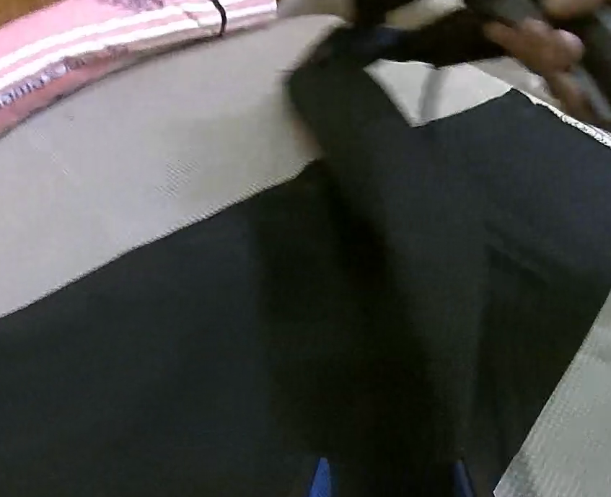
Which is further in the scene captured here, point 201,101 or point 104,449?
point 201,101

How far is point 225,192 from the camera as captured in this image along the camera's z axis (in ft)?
0.960

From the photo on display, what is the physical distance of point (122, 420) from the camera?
0.161 m

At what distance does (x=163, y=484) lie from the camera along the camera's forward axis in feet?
0.472

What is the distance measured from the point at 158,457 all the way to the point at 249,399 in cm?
4.5

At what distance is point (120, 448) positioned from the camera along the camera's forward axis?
153 mm

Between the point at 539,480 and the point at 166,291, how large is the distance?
0.640 ft

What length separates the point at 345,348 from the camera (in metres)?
0.189

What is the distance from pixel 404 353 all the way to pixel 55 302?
18.3cm

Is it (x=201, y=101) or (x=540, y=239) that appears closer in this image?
(x=540, y=239)

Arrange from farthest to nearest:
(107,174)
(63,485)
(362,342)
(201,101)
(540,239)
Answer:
(201,101)
(107,174)
(540,239)
(362,342)
(63,485)

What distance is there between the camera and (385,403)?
16.6cm

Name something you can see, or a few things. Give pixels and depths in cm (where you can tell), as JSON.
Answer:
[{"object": "beige bed cover", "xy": [97, 187], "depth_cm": 30.4}, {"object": "pink striped blanket", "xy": [24, 57]}]

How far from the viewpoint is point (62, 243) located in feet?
0.865

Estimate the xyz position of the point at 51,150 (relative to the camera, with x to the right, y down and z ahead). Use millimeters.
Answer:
(-227, -98, 345)

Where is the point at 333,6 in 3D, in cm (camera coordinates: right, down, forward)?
(2.6, -39.4, 64.4)

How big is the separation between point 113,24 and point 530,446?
0.522 meters

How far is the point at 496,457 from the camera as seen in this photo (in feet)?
0.508
